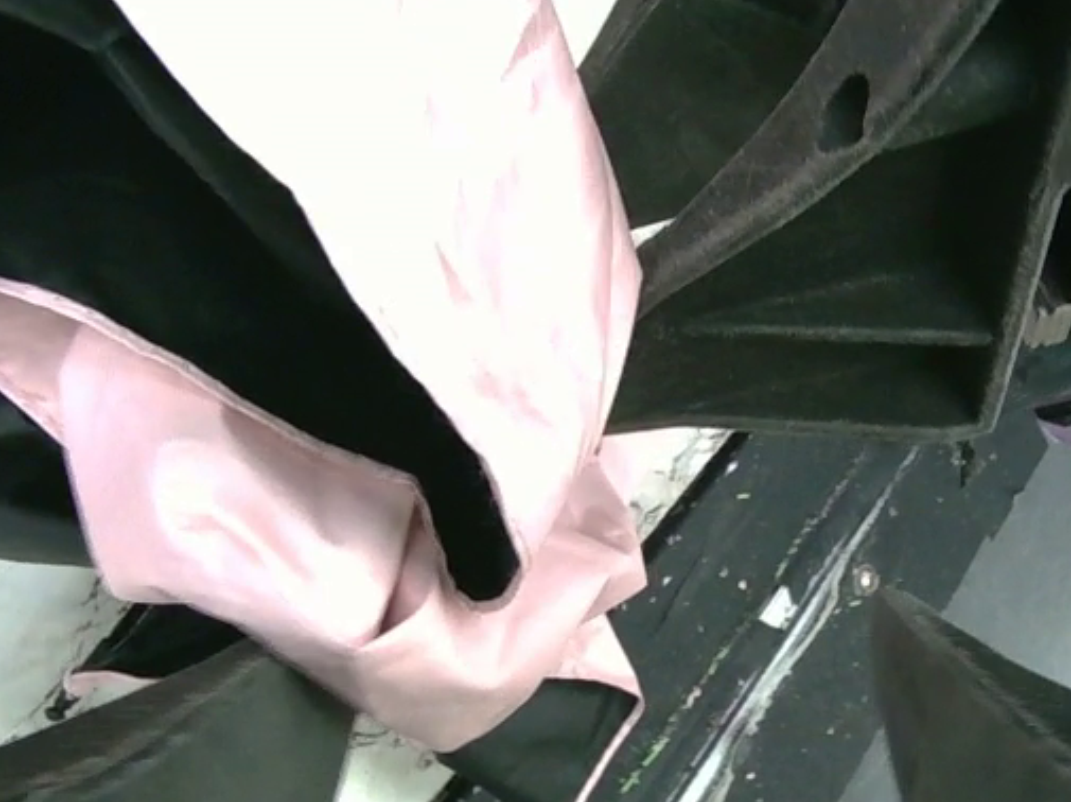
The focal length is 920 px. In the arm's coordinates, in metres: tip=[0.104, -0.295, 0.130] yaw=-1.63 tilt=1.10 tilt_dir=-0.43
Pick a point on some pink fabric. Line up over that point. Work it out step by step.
Pink fabric: pixel (251, 525)
Where the gripper would land: (369, 604)
Gap right in the picture ≈ -0.059 m
Gap up in the picture ≈ 0.011 m
Picture right, in the arm's axes = (cos(yaw), sin(yaw)) = (cos(-1.63), sin(-1.63)) = (-0.059, -0.998)
Picture up, in the arm's axes = (-sin(yaw), cos(yaw)) = (0.998, -0.059)
Move = gap right × picture right + gap up × picture up = -0.059 × (-0.059, -0.998) + 0.011 × (0.998, -0.059) = (0.014, 0.058) m
Goal = tip + move = (0.104, -0.295) + (0.014, 0.058) = (0.118, -0.237) m
Distance to move = √(0.014² + 0.058²) = 0.060 m
Lined up before moving (within 0.02 m)? 0.060 ≥ 0.02, so no
